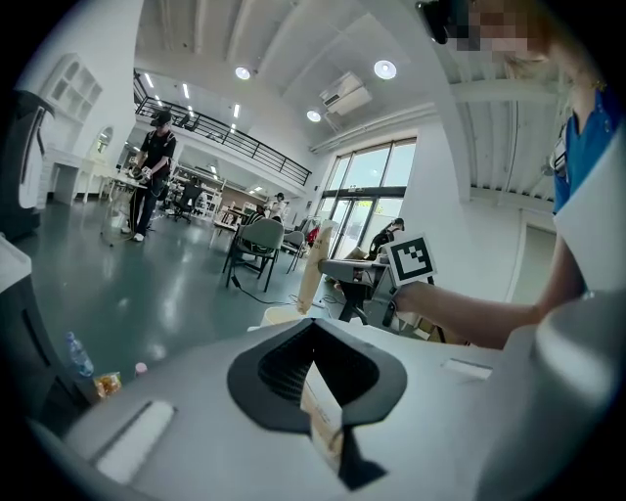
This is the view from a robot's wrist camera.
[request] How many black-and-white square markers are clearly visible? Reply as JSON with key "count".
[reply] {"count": 1}
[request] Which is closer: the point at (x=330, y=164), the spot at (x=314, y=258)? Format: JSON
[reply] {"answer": "spot at (x=314, y=258)"}
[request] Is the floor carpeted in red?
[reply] No, it's a smooth grey-green floor.
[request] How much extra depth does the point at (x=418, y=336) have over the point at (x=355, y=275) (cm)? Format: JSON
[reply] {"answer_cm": 168}
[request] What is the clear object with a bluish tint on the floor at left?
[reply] A plastic bottle
